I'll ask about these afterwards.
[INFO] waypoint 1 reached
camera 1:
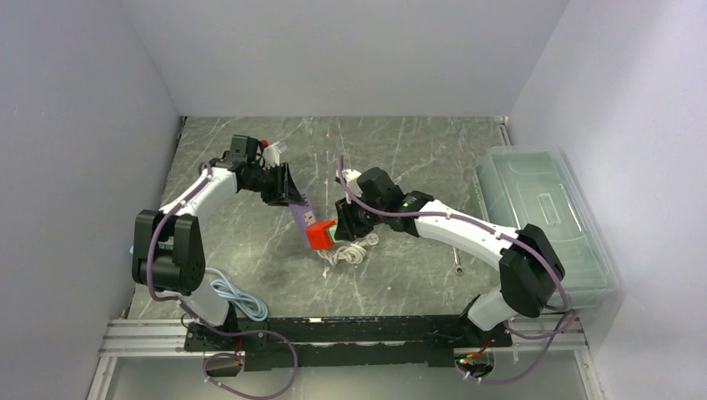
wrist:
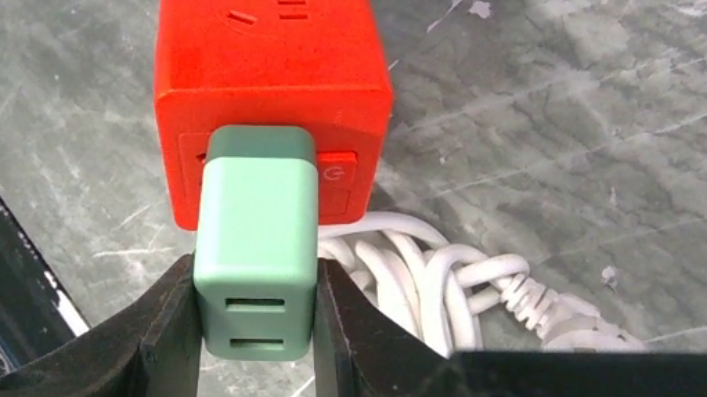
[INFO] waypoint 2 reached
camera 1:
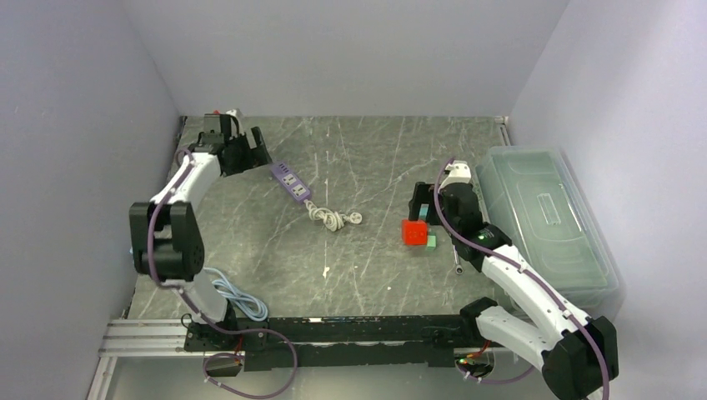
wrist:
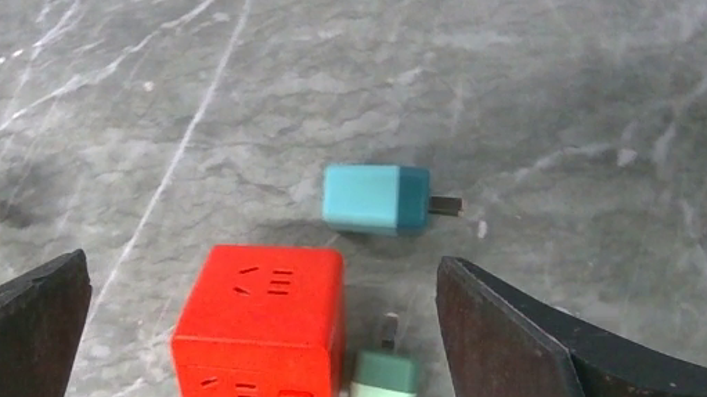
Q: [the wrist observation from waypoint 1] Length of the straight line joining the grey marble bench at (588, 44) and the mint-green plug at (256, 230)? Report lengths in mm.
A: 162
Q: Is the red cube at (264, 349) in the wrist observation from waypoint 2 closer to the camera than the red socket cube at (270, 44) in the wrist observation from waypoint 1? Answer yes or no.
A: no
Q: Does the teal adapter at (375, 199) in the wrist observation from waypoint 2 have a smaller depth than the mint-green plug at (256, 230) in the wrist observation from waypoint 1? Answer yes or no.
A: no
